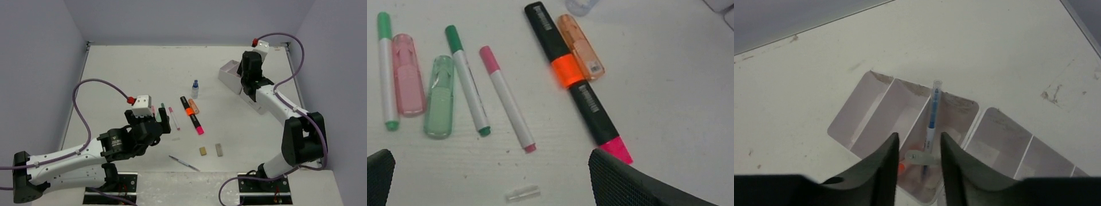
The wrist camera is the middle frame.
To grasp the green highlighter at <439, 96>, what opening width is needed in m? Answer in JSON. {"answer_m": 0.026}
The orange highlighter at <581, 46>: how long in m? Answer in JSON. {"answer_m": 0.086}
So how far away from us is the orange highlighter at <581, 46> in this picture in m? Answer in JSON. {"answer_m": 0.373}
